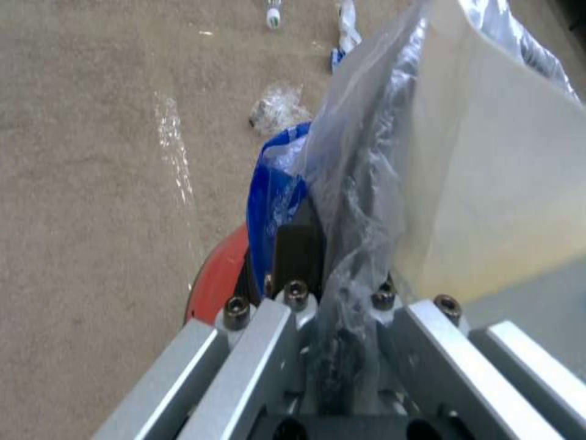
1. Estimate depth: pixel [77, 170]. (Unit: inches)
17.9
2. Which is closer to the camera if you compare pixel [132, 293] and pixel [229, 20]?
pixel [132, 293]
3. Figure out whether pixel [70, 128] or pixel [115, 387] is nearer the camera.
pixel [115, 387]
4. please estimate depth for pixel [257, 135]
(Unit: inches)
24.4
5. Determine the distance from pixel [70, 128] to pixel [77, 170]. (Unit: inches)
2.3
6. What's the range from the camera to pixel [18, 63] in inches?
18.4
